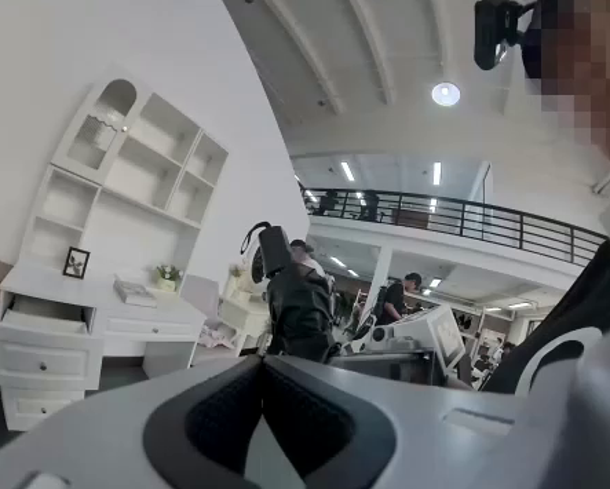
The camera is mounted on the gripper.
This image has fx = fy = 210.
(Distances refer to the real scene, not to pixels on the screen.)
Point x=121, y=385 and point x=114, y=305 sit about 98.1 cm from each other.
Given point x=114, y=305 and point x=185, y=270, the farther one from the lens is point x=185, y=270.
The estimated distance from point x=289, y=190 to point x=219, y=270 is 139.0 cm.
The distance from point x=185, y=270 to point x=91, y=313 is 74.6 cm.
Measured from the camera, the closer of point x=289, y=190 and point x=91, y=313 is point x=91, y=313.
